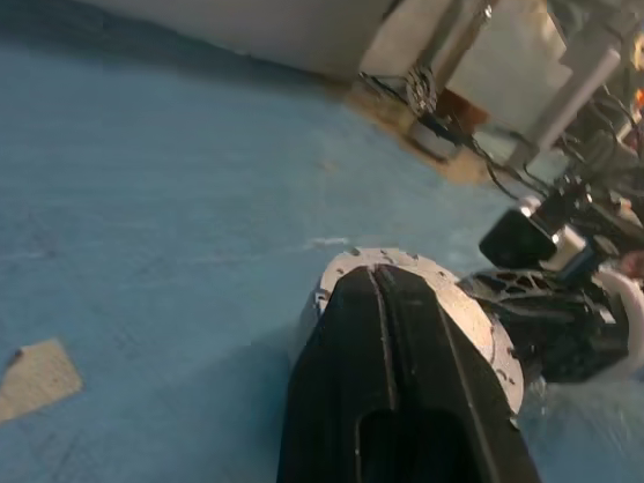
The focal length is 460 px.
<question>When you look at this photo, can you tell me which of the two, pixel x=469, y=357 or pixel x=138, y=187, is positioned farther away from the camera that took it?</question>
<answer>pixel x=138, y=187</answer>
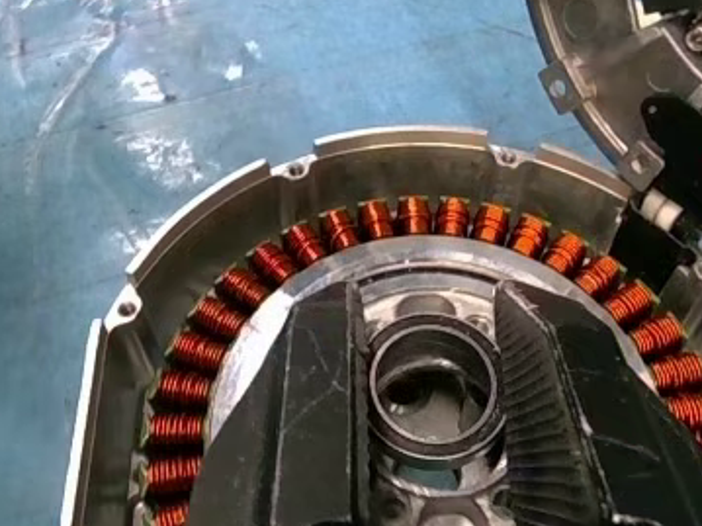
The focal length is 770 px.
<question>When you look at this photo, can you tell me which of the two, pixel x=515, y=503 or pixel x=198, y=307, is positioned farther away from the camera that took it?</question>
<answer>pixel x=198, y=307</answer>
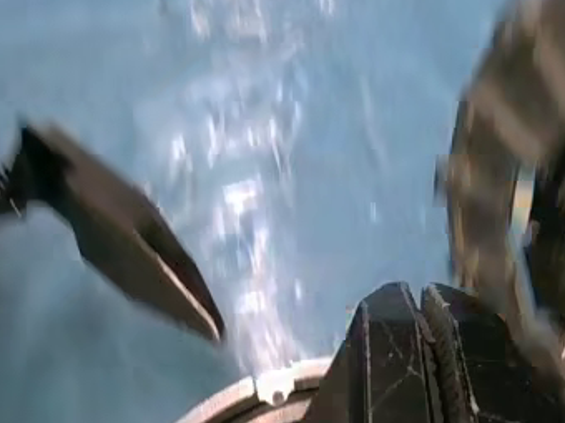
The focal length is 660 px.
<question>When you look at this photo, can you tell me which of the two, pixel x=402, y=418 or pixel x=93, y=57, is positioned farther away from the camera that took it?</question>
<answer>pixel x=93, y=57</answer>
